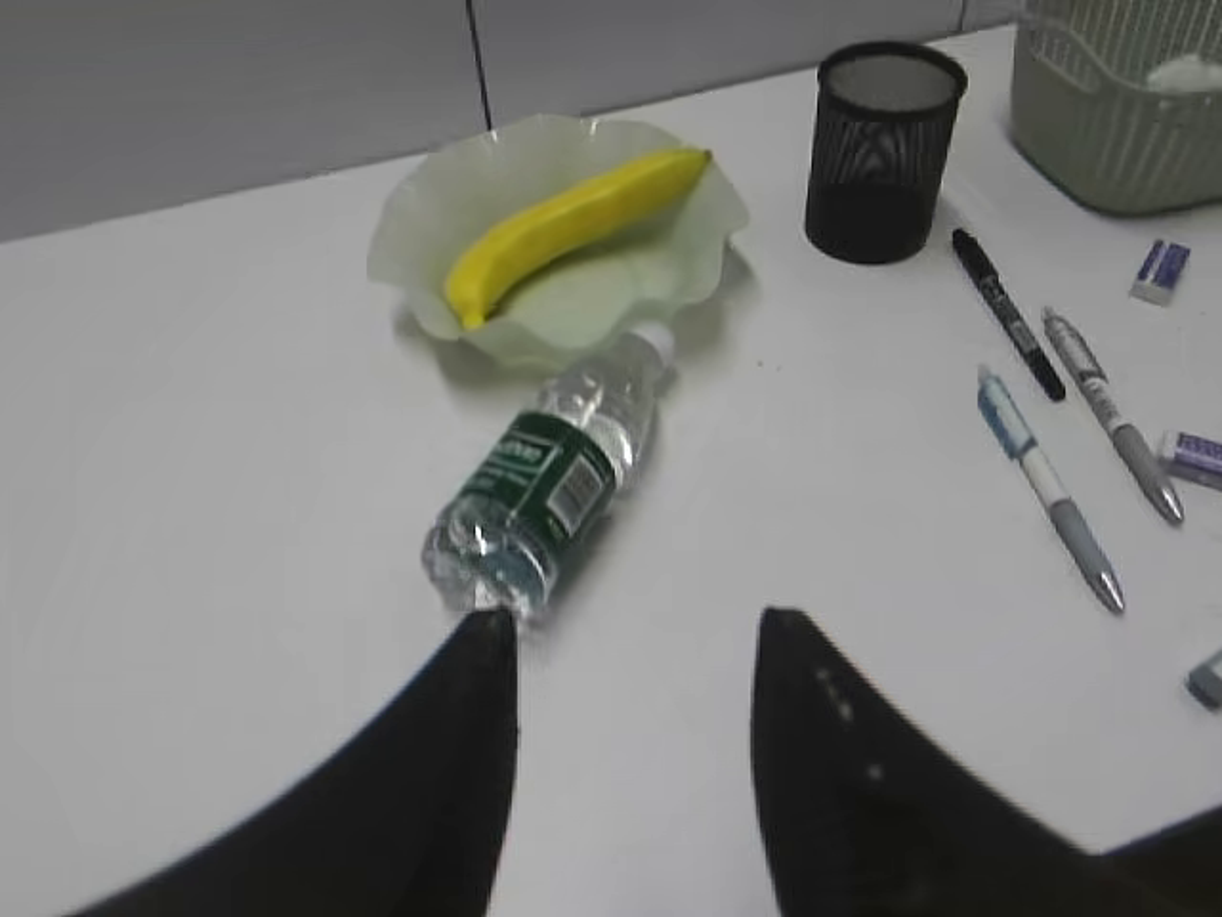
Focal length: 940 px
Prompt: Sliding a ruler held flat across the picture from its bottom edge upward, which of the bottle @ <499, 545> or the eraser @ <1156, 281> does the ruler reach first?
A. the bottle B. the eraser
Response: A.

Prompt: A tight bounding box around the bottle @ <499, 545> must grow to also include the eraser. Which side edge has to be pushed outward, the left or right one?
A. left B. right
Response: B.

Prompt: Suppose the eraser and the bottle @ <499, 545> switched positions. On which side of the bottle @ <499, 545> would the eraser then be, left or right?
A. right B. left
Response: B.

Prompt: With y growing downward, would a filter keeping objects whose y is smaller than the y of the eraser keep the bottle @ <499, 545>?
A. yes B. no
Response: B.

